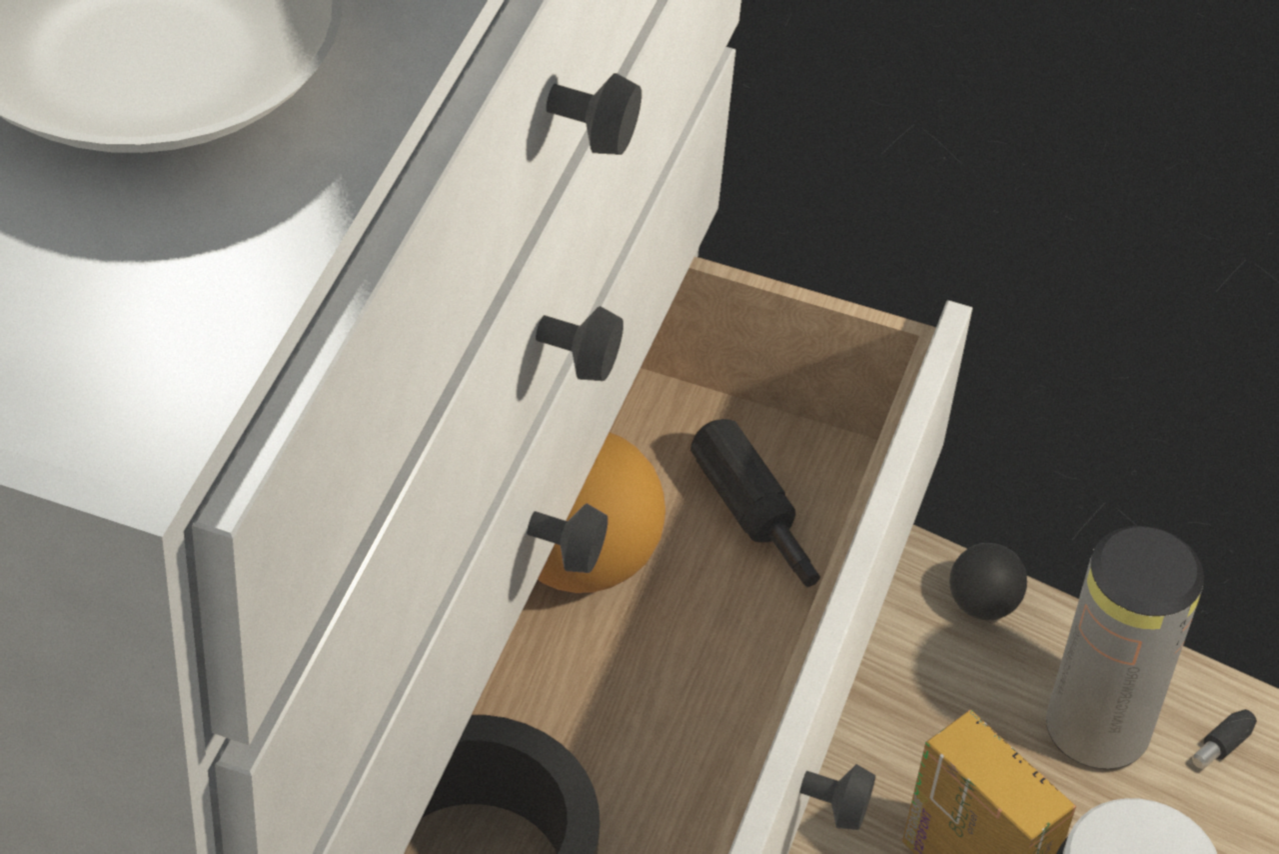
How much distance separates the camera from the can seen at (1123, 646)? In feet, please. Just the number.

4.3

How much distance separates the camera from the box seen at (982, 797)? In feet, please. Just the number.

4.2

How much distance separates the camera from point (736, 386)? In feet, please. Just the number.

4.5

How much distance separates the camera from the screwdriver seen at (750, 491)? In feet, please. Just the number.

4.3

